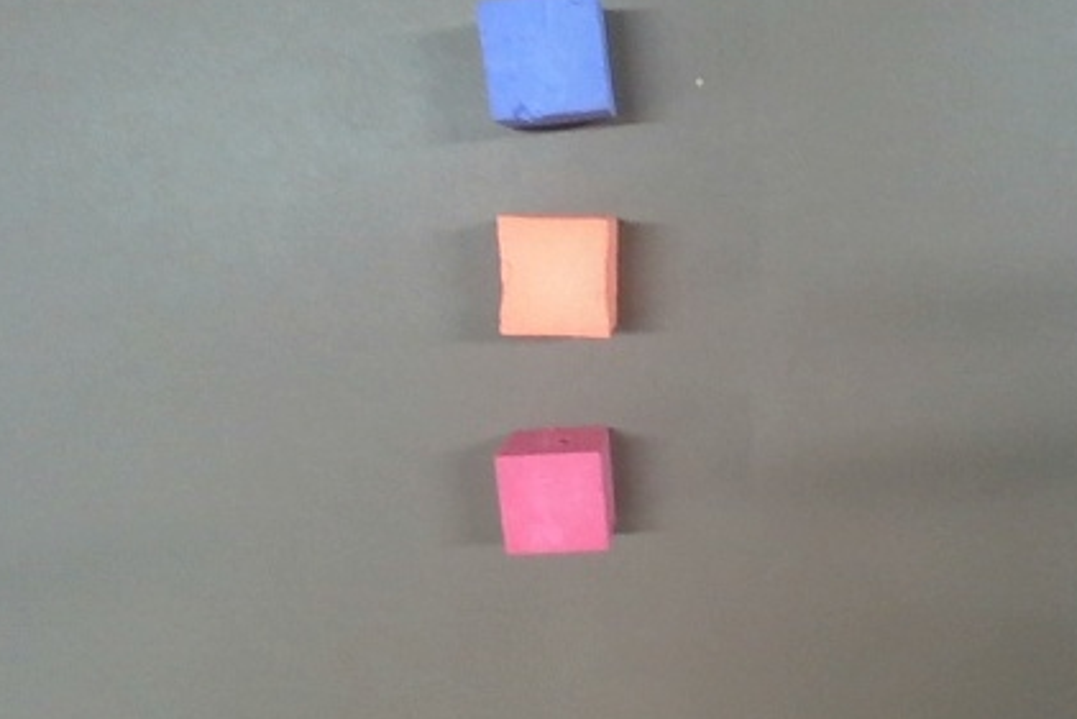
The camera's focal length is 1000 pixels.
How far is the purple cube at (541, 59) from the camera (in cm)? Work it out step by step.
Actual size ≈ 6.3 cm
Edges: (485, 67), (609, 51)
Apparent size = √((609 − 485)² + (67 − 51)²) = 125 px
Depth = focal length × actual size ÷ apparent size = 1000 × 6.3 ÷ 125 = 50.4 cm
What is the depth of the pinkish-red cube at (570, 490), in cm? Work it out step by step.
Actual size ≈ 6.7 cm
Edges: (498, 495), (615, 488)
Apparent size = √((615 − 498)² + (495 − 488)²) = 117 px
Depth = focal length × actual size ÷ apparent size = 1000 × 6.7 ÷ 117 = 57.3 cm
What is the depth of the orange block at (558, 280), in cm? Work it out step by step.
Actual size ≈ 6.4 cm
Edges: (558, 216), (558, 336)
Apparent size = 336 − 216 = 120 px
Depth = focal length × actual size ÷ apparent size = 1000 × 6.4 ÷ 120 = 53.3 cm
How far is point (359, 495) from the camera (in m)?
0.623
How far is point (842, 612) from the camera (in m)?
0.644
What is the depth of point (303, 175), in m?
0.572
